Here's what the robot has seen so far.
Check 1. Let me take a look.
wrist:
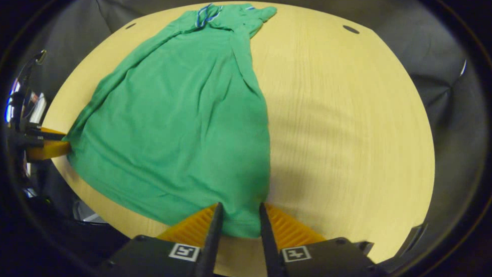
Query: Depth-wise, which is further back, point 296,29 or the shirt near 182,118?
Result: point 296,29
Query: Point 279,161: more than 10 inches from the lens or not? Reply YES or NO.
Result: NO
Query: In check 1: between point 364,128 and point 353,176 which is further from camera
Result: point 364,128
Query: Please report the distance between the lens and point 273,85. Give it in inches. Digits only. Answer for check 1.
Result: 7.4
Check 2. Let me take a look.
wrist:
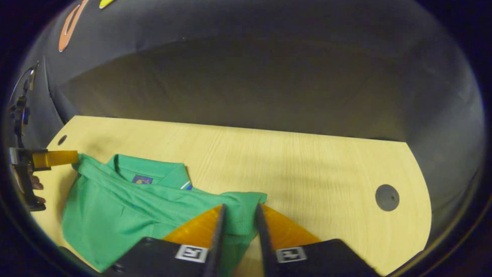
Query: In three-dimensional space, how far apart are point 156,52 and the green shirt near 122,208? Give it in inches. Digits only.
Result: 9.6
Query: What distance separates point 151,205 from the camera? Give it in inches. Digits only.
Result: 6.1
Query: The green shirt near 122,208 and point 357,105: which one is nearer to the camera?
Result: green shirt near 122,208
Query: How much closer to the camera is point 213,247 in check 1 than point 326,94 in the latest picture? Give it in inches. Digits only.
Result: 4.4
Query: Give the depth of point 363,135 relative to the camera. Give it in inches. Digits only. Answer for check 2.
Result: 9.6
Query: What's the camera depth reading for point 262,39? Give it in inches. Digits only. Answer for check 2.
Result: 5.6
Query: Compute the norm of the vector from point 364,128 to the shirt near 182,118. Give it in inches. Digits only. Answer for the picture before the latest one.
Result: 8.7
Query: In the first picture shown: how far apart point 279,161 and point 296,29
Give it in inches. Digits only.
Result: 12.4
